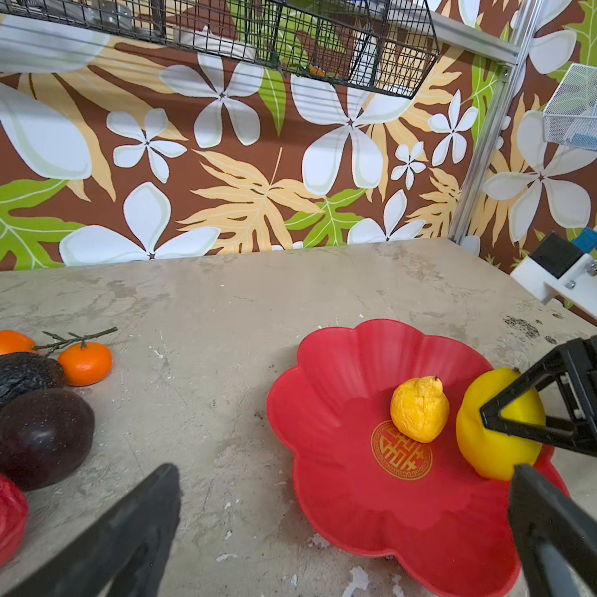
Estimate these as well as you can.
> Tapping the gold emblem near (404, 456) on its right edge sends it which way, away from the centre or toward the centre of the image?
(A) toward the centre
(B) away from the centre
A
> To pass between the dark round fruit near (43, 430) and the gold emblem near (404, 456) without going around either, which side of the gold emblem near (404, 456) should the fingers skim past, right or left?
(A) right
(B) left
B
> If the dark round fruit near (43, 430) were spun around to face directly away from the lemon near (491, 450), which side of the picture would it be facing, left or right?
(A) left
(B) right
A
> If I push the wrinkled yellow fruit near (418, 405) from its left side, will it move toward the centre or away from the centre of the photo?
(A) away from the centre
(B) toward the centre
A
